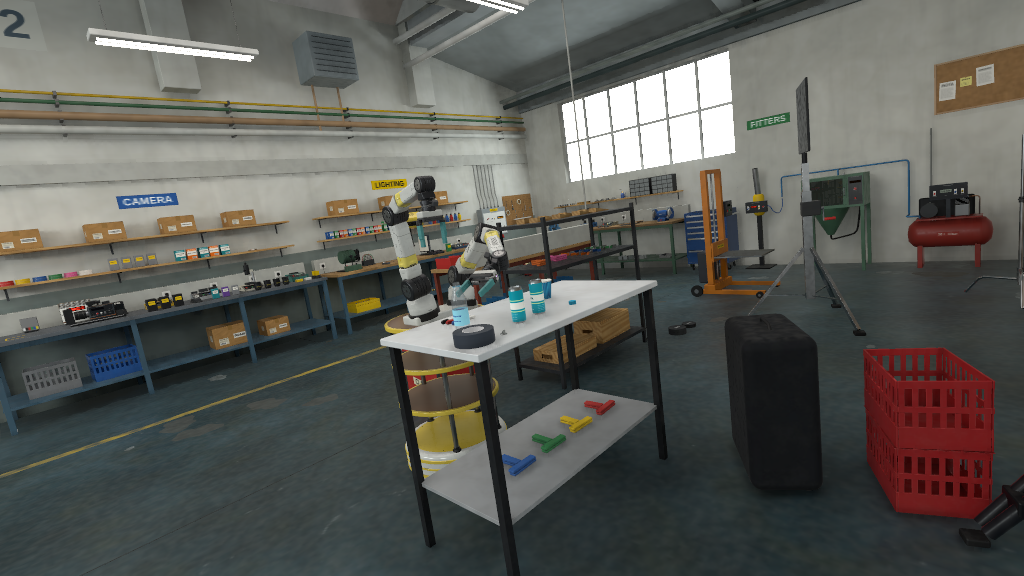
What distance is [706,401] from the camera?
126.09 inches

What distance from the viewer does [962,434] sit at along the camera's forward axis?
6.000ft

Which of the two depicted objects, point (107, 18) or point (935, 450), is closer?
point (935, 450)

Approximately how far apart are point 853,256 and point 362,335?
7085mm

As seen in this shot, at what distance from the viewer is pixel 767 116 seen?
729.8cm

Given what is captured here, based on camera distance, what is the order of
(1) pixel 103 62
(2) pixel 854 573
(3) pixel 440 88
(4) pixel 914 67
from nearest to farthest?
(2) pixel 854 573 → (1) pixel 103 62 → (4) pixel 914 67 → (3) pixel 440 88

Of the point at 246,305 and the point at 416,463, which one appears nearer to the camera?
the point at 416,463

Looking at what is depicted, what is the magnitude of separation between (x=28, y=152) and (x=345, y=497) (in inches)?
217.79

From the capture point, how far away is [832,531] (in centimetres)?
191.0

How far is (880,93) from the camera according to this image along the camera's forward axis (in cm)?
634.4

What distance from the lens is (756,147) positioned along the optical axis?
7490 millimetres

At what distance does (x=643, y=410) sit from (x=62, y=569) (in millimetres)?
2990

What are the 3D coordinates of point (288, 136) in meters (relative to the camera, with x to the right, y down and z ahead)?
(-3.257, -2.208, 7.032)

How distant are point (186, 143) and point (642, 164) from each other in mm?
7154

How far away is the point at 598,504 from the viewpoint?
228.6cm

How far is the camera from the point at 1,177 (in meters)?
4.952

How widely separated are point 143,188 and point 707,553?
6910 millimetres

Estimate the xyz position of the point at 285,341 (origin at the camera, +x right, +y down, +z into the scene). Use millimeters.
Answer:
(-3300, 780, 7030)

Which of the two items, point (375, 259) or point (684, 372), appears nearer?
point (684, 372)

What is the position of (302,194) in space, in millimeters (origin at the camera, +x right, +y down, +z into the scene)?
(-3120, -1392, 7185)

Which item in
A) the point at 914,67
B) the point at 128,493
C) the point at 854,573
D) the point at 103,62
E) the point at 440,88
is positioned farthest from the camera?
the point at 440,88

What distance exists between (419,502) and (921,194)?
7400mm

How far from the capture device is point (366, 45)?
7.900m
